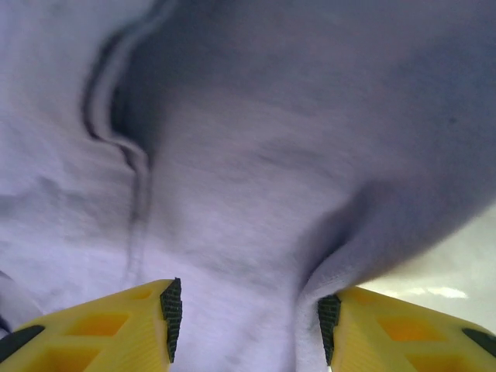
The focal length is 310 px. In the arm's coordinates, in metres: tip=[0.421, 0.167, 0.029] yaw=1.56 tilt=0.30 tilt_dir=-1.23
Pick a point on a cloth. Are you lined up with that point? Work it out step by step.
Cloth: pixel (266, 153)
Where the gripper would land: (261, 264)
Gap right in the image ≈ -0.001 m
Gap up in the image ≈ 0.040 m
Image right, in the arm's axes = (cos(yaw), sin(yaw)) = (cos(1.56), sin(1.56)) = (0.011, 1.000)
Image up, in the arm's axes = (-sin(yaw), cos(yaw)) = (-1.000, 0.011)
Move = gap right · image right + gap up · image up = -0.001 · (0.011, 1.000) + 0.040 · (-1.000, 0.011) = (-0.040, -0.001) m
Goal = tip + move = (0.421, 0.167) + (-0.040, -0.001) = (0.381, 0.166) m
Distance to move = √((-0.040)² + (-0.001)²) = 0.040 m
Lined up (within 0.02 m)? 0.040 ≥ 0.02, so no
